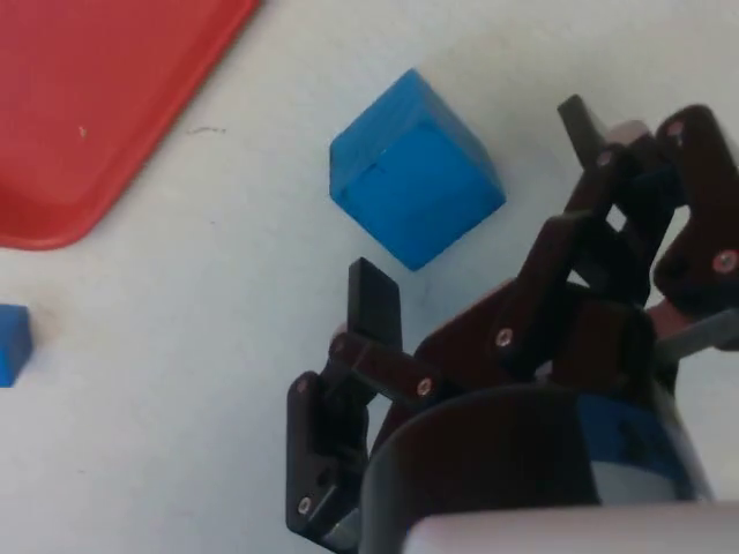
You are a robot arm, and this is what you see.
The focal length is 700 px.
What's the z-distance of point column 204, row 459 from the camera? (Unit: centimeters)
42cm
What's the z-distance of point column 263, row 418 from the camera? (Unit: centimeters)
40cm
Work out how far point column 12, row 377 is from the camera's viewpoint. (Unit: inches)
13in
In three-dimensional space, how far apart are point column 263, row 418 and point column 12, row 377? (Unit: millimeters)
130mm
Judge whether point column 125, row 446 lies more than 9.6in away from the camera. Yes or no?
yes
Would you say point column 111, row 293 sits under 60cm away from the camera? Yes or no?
yes
